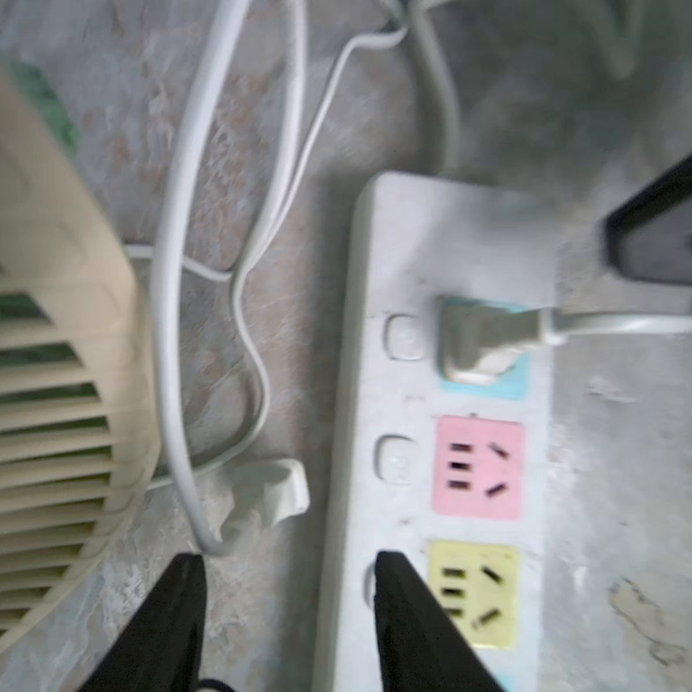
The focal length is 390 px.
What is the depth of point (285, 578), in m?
0.162
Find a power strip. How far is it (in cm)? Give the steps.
Pixel: (440, 448)
Endpoints: (335, 430), (546, 446)
Apparent span = sqrt((546 - 335)^2 + (446 - 430)^2) = 212 px
True span: about 7.9 cm
Depth = focal length * true span / apparent span = 390 * 7.9 / 212 = 14.5 cm
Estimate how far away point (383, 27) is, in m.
0.180
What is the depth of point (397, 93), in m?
0.178
